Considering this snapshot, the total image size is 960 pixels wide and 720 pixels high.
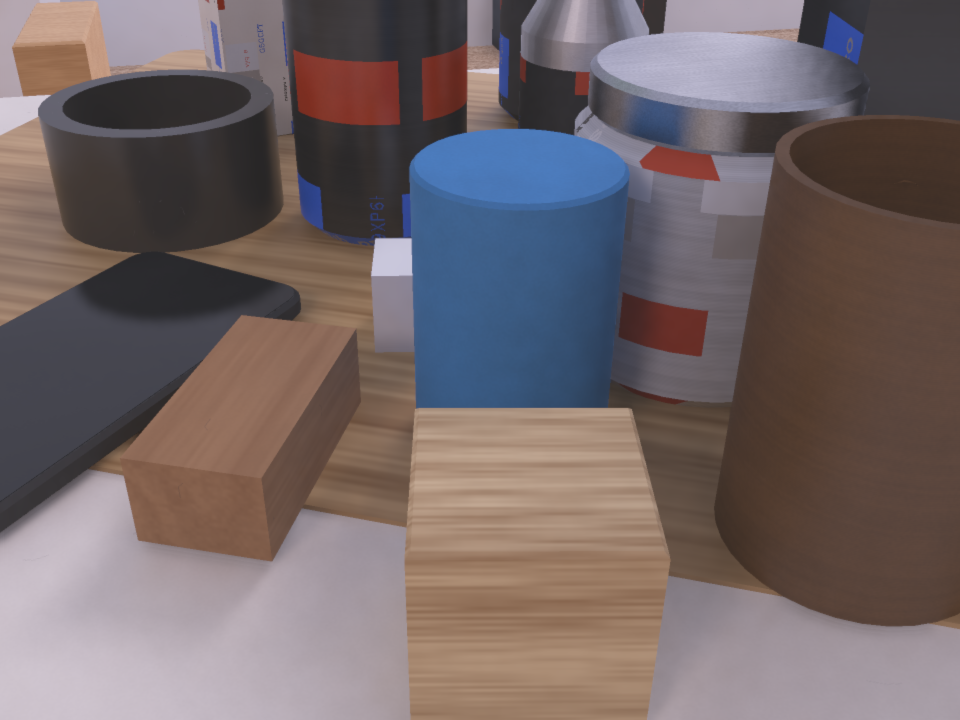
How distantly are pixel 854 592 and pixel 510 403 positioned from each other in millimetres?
95

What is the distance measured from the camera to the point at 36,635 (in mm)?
231

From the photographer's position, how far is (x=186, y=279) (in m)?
0.36

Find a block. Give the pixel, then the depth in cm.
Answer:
(244,438), 25.0 cm

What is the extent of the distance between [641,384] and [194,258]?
0.635 feet

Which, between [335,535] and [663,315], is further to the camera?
[663,315]

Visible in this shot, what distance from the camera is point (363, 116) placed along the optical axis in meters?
0.38

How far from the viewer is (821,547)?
0.750ft

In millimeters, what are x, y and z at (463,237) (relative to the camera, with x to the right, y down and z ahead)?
(-4, -30, 241)

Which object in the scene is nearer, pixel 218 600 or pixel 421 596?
pixel 421 596

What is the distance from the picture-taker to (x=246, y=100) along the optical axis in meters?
0.44

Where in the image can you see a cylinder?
[516, 269]

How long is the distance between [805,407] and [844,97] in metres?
0.10

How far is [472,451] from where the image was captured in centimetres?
21.1

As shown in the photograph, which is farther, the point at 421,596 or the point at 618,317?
the point at 618,317

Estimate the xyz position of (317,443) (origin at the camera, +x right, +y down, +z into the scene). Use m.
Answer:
(-0.045, 0.023, 0.274)

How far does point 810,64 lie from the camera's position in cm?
29.3

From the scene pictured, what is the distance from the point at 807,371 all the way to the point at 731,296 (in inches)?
2.89

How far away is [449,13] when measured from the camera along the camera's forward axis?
0.37 m
